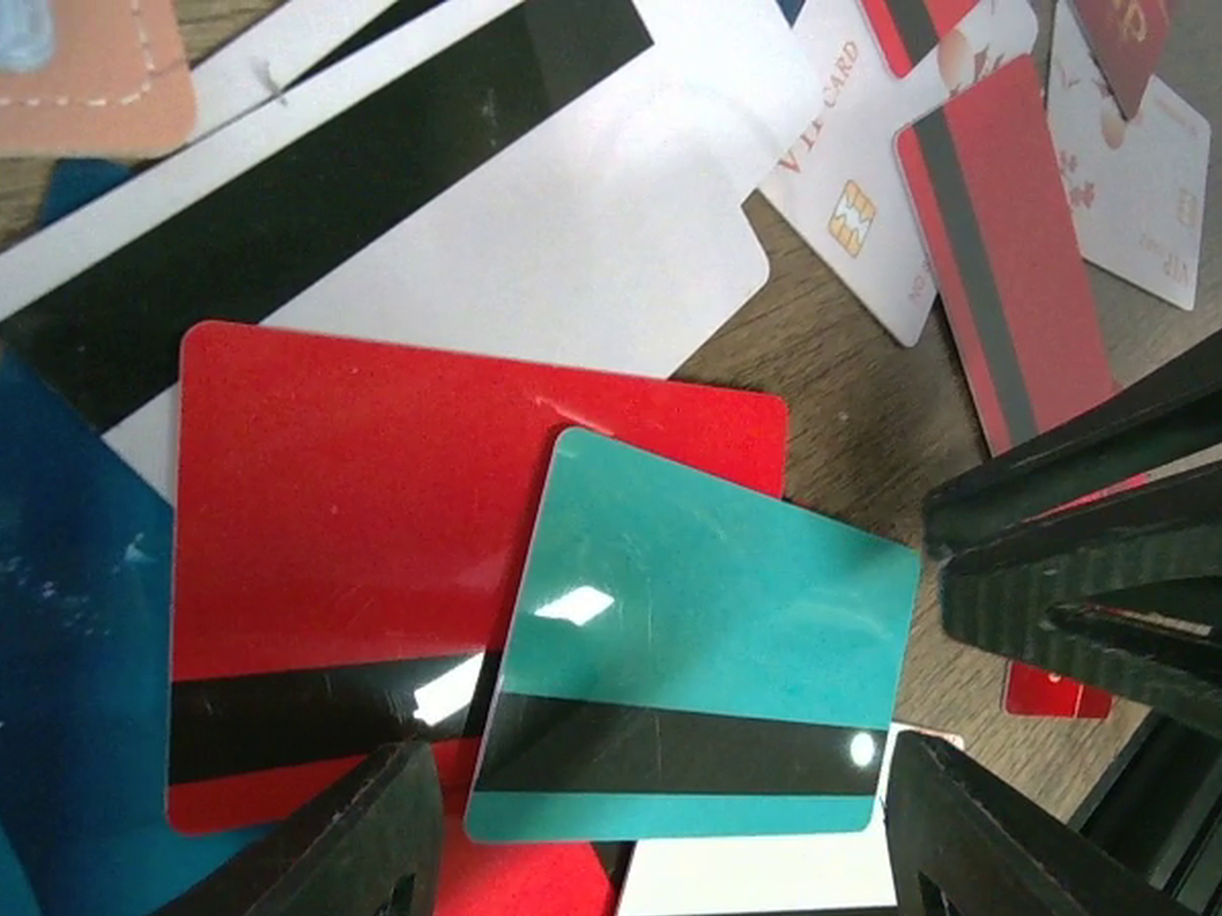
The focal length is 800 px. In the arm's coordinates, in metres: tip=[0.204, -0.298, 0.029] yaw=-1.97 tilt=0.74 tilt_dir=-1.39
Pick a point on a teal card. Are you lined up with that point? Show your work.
Teal card: at (713, 631)
Where the gripper would land, going straight down: (581, 743)
Gap right in the picture ≈ 0.024 m
Gap up in the picture ≈ 0.012 m
Picture right, in the arm's axes = (cos(yaw), sin(yaw)) = (cos(-1.97), sin(-1.97)) = (-0.389, -0.921)
Picture up, in the arm's axes = (-sin(yaw), cos(yaw)) = (0.921, -0.389)
Move = gap right × picture right + gap up × picture up = 0.024 × (-0.389, -0.921) + 0.012 × (0.921, -0.389) = (0.002, -0.027) m
Target = tip + move = (0.204, -0.298) + (0.002, -0.027) = (0.206, -0.325) m
Length of the move = √(0.002² + (-0.027)²) = 0.027 m
Lined up (within 0.02 m)? 0.027 ≥ 0.02, so no
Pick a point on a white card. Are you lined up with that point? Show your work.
White card: at (1133, 174)
Where the gripper would land, going straight down: (581, 743)
Gap right in the picture ≈ 0.165 m
Gap up in the picture ≈ 0.109 m
Picture right, in the arm's axes = (cos(yaw), sin(yaw)) = (cos(-1.97), sin(-1.97)) = (-0.389, -0.921)
Picture up, in the arm's axes = (-sin(yaw), cos(yaw)) = (0.921, -0.389)
Move = gap right × picture right + gap up × picture up = 0.165 × (-0.389, -0.921) + 0.109 × (0.921, -0.389) = (0.036, -0.194) m
Target = tip + move = (0.204, -0.298) + (0.036, -0.194) = (0.240, -0.492) m
Length of the move = √(0.036² + (-0.194)²) = 0.197 m
Lined up (within 0.02 m)? 0.197 ≥ 0.02, so no
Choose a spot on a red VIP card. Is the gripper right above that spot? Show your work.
Red VIP card: at (362, 478)
Where the gripper would land, going straight down: (581, 743)
Gap right in the picture ≈ -0.029 m
Gap up in the picture ≈ 0.037 m
Picture right, in the arm's axes = (cos(yaw), sin(yaw)) = (cos(-1.97), sin(-1.97)) = (-0.389, -0.921)
Picture up, in the arm's axes = (-sin(yaw), cos(yaw)) = (0.921, -0.389)
Move = gap right × picture right + gap up × picture up = -0.029 × (-0.389, -0.921) + 0.037 × (0.921, -0.389) = (0.045, 0.012) m
Target = tip + move = (0.204, -0.298) + (0.045, 0.012) = (0.249, -0.286) m
Length of the move = √(0.045² + 0.012²) = 0.047 m
Lined up (within 0.02 m)? 0.047 ≥ 0.02, so no
